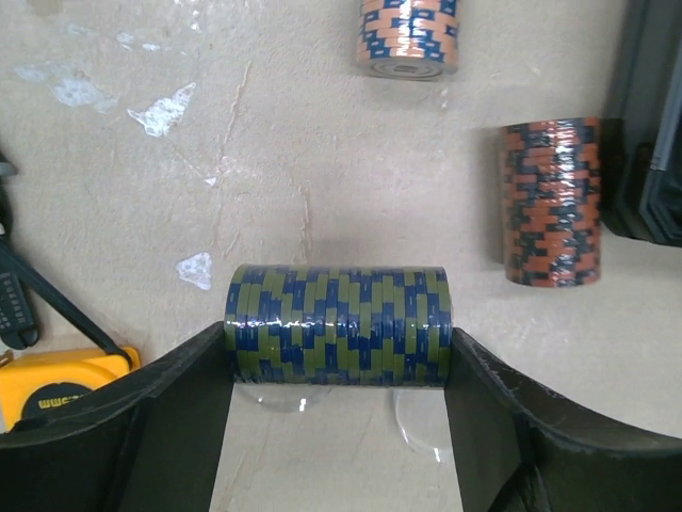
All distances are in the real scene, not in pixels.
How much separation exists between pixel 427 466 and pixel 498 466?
0.17 meters

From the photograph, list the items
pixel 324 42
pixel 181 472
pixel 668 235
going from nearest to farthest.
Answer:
pixel 181 472 < pixel 668 235 < pixel 324 42

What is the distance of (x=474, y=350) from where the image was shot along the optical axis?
0.11 meters

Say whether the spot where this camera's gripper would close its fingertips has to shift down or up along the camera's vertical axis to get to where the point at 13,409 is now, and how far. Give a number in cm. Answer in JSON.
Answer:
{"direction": "down", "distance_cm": 4.2}

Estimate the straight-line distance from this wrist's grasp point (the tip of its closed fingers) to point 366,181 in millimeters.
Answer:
87

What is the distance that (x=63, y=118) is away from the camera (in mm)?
204

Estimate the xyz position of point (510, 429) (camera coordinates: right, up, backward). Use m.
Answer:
(0.029, -0.030, -0.078)

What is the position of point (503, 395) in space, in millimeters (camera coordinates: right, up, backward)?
(31, -27, -86)

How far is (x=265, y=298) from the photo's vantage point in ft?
0.45

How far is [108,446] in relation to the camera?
0.232 ft

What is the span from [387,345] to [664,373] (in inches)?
7.48

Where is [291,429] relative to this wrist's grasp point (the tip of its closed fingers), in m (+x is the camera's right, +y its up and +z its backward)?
(-0.025, -0.063, -0.085)

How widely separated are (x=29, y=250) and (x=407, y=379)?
18.4cm

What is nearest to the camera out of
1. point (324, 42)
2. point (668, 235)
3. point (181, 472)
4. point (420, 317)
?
point (181, 472)

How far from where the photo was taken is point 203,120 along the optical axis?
20.5cm

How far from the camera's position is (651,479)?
4.4 centimetres

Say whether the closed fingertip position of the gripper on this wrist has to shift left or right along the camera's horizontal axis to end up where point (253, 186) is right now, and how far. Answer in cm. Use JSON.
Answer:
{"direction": "left", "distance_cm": 4.0}

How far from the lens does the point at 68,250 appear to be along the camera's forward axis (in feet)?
0.70

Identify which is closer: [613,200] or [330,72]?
[613,200]

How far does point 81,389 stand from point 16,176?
0.322 ft

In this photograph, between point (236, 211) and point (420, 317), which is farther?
point (236, 211)

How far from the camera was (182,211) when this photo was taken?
21.2cm

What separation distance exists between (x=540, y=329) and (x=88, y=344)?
0.720ft

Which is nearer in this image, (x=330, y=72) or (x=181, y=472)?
(x=181, y=472)

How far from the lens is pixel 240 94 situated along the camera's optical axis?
0.666 feet

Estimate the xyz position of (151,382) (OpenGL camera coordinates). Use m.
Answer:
(-0.038, -0.026, -0.095)

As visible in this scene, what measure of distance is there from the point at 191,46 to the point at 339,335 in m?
0.14
